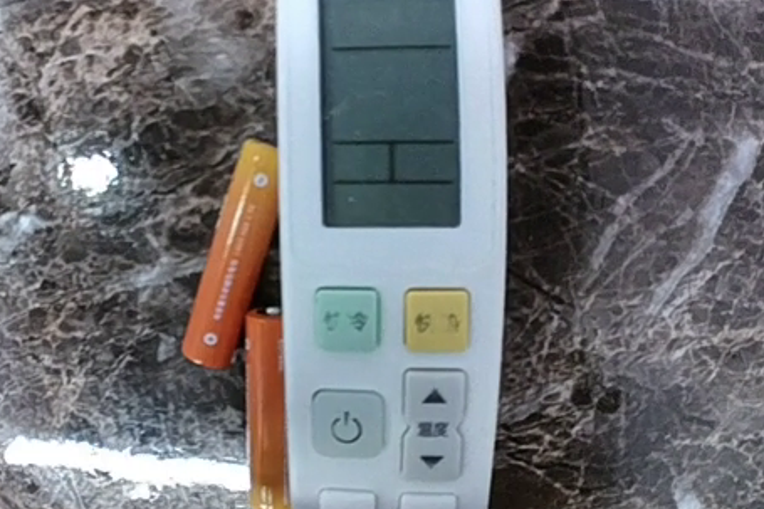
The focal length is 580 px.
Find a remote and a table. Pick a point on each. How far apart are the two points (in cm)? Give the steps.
Remote: at (387, 274), depth ≈ 8.9 cm
Table: at (707, 104), depth ≈ 9.2 cm
Offset across the image ≈ 7.2 cm
Depth offset = 9.2 - 8.9 = 0.3 cm
Total distance = √(offset across the image² + depth offset²) = √(7.2² + 0.3²) = 7.2 cm
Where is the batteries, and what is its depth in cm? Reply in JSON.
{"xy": [230, 256], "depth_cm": 10.4}
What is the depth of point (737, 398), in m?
0.098
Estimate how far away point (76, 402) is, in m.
0.124
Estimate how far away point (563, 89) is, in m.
0.097
